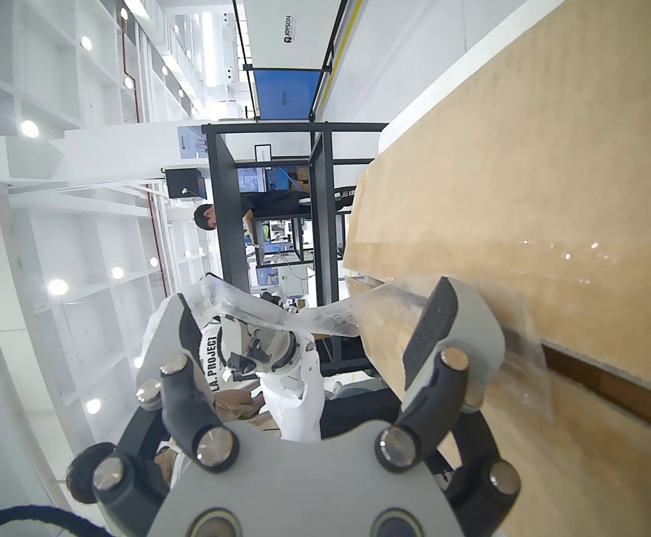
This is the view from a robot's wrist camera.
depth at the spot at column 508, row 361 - 10.6 centimeters.
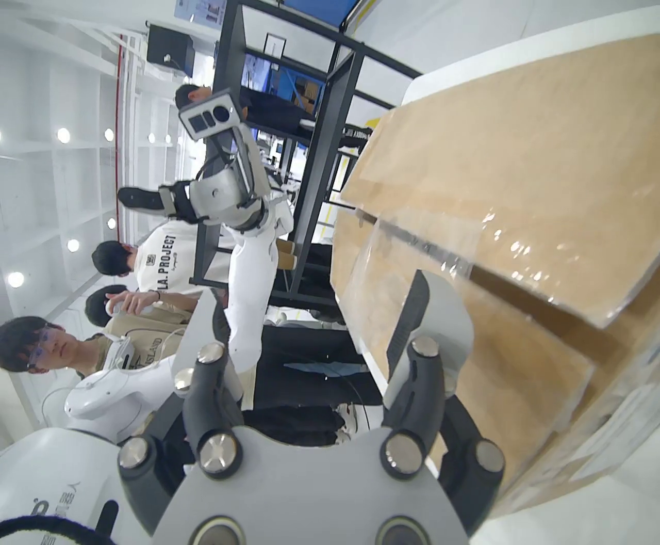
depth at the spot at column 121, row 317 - 89.7 centimeters.
